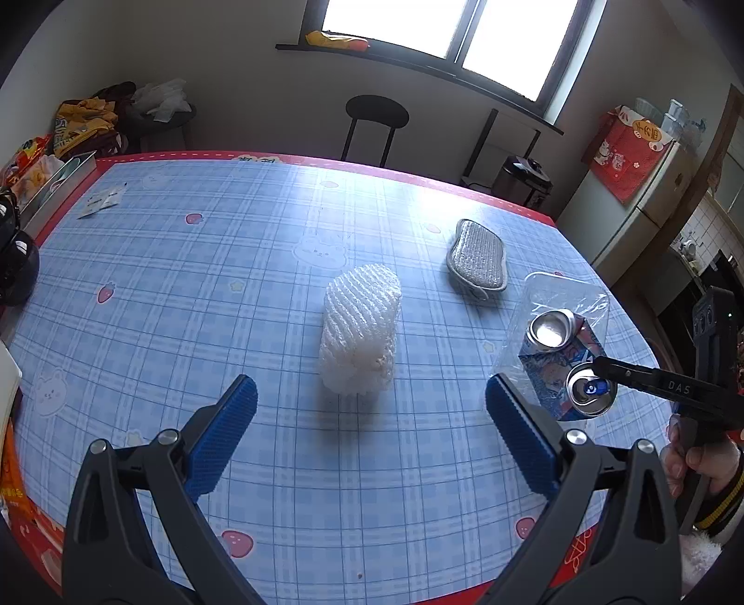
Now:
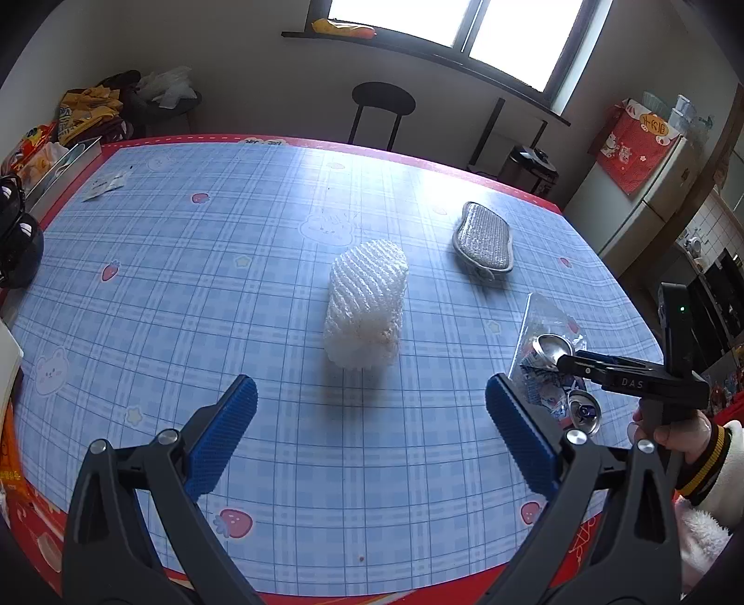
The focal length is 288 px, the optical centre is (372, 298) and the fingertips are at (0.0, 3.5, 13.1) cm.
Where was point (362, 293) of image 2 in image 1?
[356, 321]
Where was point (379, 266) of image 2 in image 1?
[372, 293]
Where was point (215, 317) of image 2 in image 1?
[211, 342]
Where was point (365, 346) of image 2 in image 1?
[359, 373]
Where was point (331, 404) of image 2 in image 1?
[327, 429]
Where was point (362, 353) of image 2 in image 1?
[356, 380]
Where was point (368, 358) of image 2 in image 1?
[362, 384]
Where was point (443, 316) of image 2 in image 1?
[437, 338]
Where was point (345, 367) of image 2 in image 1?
[340, 393]
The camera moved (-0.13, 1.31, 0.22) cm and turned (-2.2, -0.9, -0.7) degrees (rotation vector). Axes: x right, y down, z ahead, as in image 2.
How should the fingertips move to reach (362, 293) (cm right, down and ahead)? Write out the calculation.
In image 1: (356, 321)
Lens distortion: small
Without the rotation = (356, 321) rotated by (2.2, 0.9, 0.7) degrees = (360, 310)
Parallax in y = 310 − 293 = 17 px
Pixels from centre = 310 − 298 = 12 px
Depth = (focal length × move down − pixels from centre × move ahead) / parallax = (288 × 1.31 − 12 × 0.22) / 17 = (377.28 − 2.64) / 17 = 374.64 / 17 = 22.0 cm
Right of the camera = (x − centre x) × depth / focal length = (362 − 372) × 22.0 / 288 = -0.8 cm
Down from the camera = (y − centre y) × depth / focal length = (293 − 298) × 22.0 / 288 = -0.4 cm
Offset = (right, down, depth) − fingertips = (-0.8, -0.4, 22.0) − (0.0, 3.5, 13.1) = (-0.8, -3.9, 8.9) cm
Would closing now pinch that exact spot? no
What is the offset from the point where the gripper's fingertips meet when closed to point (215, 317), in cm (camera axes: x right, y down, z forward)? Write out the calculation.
In image 1: (211, 342)
Lens distortion: too large to triangulate
Depth by eye ≈ 23.6 cm
Right of the camera ≈ -14.5 cm
Down from the camera ≈ 1.7 cm
Offset = (right, down, depth) − fingertips = (-14.5, 1.7, 23.6) − (0.0, 3.5, 13.1) = (-14.5, -1.8, 10.5) cm
Would closing now pinch that exact spot? no
